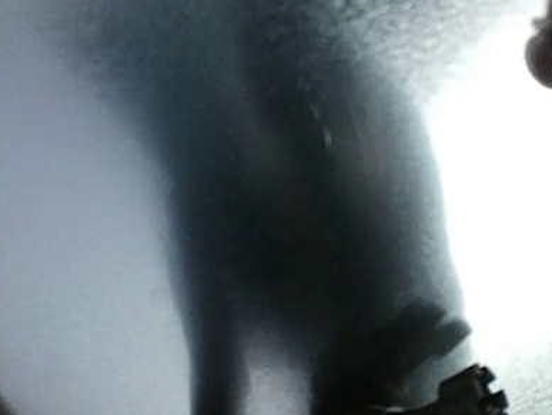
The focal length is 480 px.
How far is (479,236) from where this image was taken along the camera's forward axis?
68 mm

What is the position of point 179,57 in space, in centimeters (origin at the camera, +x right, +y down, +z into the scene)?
(-1.3, -2.0, 6.2)

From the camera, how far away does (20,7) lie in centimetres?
6.0

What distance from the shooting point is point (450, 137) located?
63 mm

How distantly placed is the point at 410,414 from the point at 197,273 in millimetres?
41

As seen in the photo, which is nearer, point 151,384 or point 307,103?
point 307,103

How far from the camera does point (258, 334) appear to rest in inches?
3.07

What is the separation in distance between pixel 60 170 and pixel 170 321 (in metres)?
0.031

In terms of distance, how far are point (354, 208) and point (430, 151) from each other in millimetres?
14

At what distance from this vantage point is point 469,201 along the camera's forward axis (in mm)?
66

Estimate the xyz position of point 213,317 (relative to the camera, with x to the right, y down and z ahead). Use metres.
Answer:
(-0.010, 0.018, 0.077)

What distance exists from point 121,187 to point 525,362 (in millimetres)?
76

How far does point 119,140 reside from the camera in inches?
2.64

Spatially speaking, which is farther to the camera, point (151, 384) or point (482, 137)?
point (151, 384)

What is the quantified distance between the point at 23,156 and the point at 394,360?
70mm

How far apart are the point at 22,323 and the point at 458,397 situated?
0.079 m

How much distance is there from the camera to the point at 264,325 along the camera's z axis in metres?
0.077

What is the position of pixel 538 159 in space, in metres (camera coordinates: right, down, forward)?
(0.038, -0.007, 0.063)

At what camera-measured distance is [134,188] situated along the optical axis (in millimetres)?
70

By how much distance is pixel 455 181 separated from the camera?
0.215 ft
